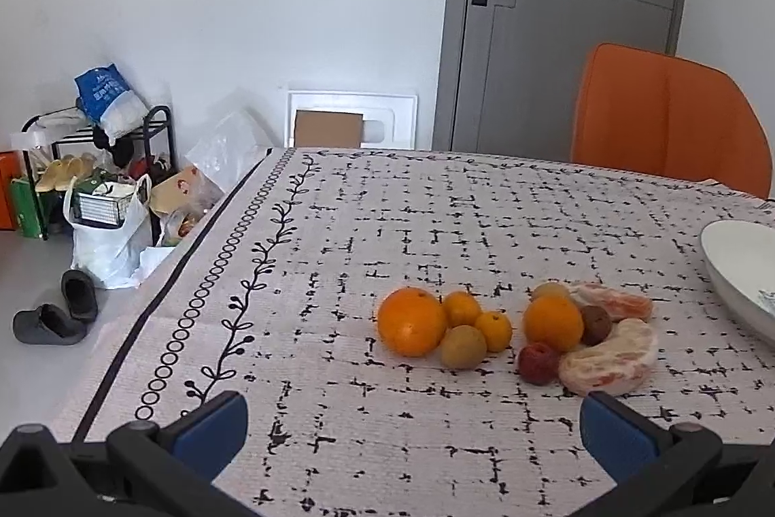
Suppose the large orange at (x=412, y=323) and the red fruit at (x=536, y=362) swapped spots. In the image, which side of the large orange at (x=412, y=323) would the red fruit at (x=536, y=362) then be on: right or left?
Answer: Left
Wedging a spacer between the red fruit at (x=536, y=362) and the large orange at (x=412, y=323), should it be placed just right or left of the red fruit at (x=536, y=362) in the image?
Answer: Left
